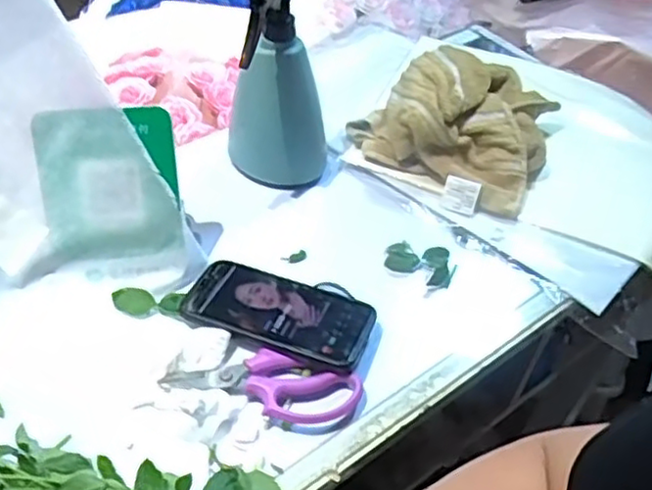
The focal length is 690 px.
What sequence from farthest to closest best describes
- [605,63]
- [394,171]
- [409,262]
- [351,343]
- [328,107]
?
[328,107]
[605,63]
[394,171]
[409,262]
[351,343]

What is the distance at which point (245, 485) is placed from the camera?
49.2cm

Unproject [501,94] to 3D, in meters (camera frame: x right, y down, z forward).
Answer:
(0.189, -0.162, 0.742)

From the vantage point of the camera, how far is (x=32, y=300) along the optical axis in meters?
0.590

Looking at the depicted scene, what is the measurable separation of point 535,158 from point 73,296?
47.5 cm

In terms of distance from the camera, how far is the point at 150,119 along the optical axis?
1.860 feet

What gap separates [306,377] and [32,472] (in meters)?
0.208

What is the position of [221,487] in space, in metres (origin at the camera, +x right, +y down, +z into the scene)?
(-0.075, 0.174, 0.493)

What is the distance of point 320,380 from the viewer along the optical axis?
0.549 meters

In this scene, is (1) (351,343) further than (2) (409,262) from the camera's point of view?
No

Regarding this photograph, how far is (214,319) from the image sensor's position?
1.887 feet

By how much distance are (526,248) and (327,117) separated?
0.524 metres

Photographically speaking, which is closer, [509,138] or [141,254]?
[141,254]

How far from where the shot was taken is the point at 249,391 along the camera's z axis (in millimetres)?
543

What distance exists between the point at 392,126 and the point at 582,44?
417 mm

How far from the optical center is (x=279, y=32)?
62.0cm

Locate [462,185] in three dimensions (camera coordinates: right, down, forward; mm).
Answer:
(138, -60, 694)

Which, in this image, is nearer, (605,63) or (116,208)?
(116,208)

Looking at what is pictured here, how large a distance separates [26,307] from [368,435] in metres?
0.310

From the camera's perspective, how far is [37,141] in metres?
0.558

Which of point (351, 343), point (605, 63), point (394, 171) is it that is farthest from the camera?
point (605, 63)

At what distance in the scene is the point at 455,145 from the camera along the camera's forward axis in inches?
27.68
